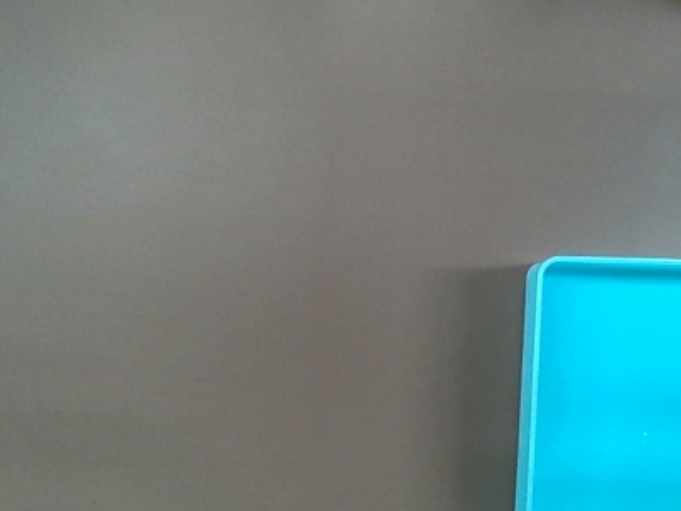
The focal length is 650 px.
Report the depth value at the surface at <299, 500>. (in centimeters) roughly 57.5 cm
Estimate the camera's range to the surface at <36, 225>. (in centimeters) roughly 59.1 cm
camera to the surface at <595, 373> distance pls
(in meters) roughly 0.540 m
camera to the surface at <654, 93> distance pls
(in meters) roughly 0.530 m
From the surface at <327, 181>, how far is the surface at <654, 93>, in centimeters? roughly 28.4 cm
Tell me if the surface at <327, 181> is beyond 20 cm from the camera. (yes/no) yes
